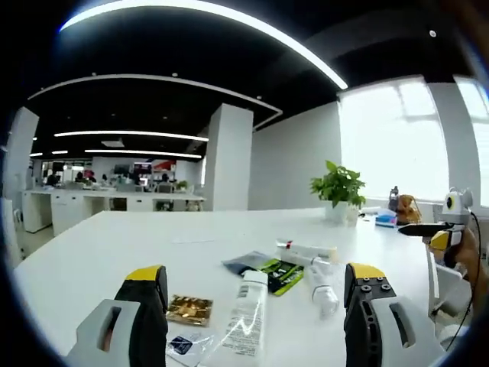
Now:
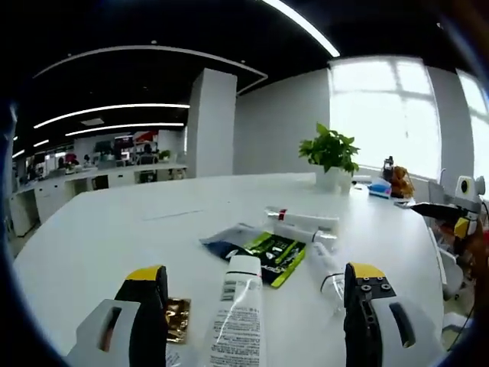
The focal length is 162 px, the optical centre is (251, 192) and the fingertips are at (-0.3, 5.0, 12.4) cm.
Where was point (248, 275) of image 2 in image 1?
[257, 283]
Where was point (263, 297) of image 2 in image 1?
[268, 300]
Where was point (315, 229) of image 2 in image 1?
[314, 256]
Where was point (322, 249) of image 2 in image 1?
[317, 270]
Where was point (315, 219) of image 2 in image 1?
[316, 249]
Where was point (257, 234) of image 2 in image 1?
[267, 259]
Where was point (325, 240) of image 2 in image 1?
[321, 264]
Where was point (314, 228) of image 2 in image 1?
[314, 255]
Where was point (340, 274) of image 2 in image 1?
[326, 285]
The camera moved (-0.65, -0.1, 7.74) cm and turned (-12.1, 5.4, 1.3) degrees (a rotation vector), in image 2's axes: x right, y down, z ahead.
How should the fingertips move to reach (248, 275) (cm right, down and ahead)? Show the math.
Same point in image 1: (257, 283)
Lens distortion: too large to triangulate
Depth by eye ≈ 15.1 cm
Right of the camera ≈ -0.3 cm
Down from the camera ≈ 8.6 cm
From the fingertips = (right, down, depth) - fingertips = (-0.3, 8.6, 15.1) - (-0.3, 5.0, 12.4) = (0.0, 3.6, 2.7) cm
Between the fingers? no
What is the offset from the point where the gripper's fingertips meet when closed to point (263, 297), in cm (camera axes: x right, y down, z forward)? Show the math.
Same point in image 1: (268, 300)
Lens distortion: too large to triangulate
Depth by eye ≈ 15.4 cm
Right of the camera ≈ 1.3 cm
Down from the camera ≈ 11.9 cm
From the fingertips = (right, down, depth) - fingertips = (1.3, 11.9, 15.4) - (-0.3, 5.0, 12.4) = (1.6, 6.9, 3.0) cm
Between the fingers? no
